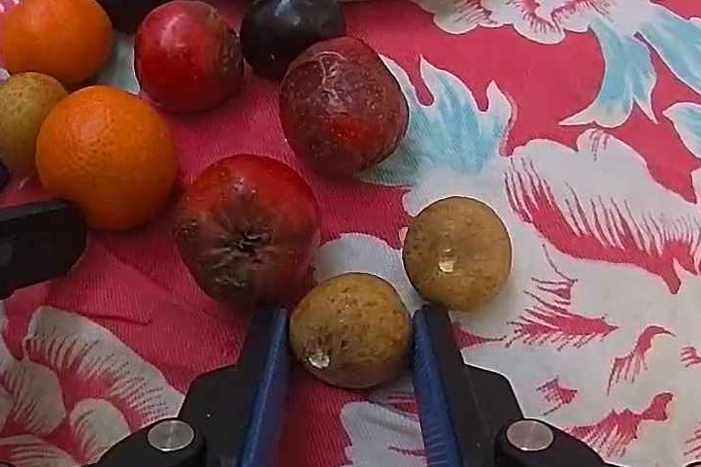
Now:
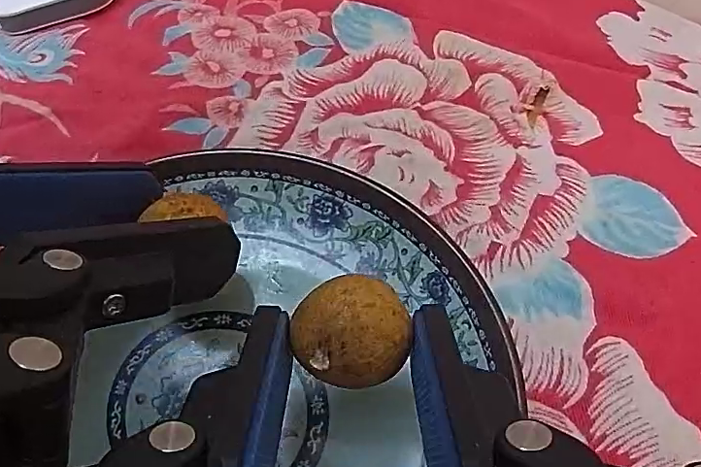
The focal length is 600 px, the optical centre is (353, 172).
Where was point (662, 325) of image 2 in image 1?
out of view
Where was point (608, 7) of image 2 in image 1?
out of view
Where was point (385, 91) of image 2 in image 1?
out of view
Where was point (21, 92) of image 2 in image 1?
out of view
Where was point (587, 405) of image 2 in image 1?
out of view
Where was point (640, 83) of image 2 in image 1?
out of view
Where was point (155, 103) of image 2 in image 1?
out of view
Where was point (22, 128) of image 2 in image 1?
out of view
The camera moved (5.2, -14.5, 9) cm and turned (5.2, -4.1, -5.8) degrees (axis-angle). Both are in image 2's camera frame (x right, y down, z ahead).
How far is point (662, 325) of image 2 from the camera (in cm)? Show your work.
Same point in image 1: out of view, so can't triangulate
Depth by eye ~ 15.2 cm
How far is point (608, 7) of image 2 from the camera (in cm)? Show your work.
Same point in image 1: out of view, so can't triangulate
Depth by eye ~ 23.8 cm
